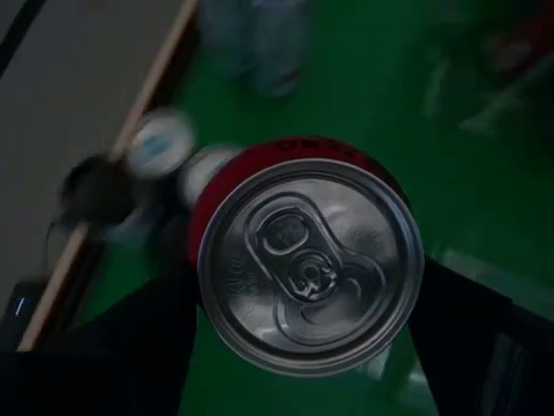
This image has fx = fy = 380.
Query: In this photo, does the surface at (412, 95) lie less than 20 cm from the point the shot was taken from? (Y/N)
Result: N
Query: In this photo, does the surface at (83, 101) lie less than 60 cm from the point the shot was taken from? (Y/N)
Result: N
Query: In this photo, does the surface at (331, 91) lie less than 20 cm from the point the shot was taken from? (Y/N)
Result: N
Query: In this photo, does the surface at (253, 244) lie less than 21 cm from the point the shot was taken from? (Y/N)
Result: Y
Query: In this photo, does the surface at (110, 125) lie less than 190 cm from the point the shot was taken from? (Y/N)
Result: Y
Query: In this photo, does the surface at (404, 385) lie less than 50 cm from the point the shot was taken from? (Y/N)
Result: Y
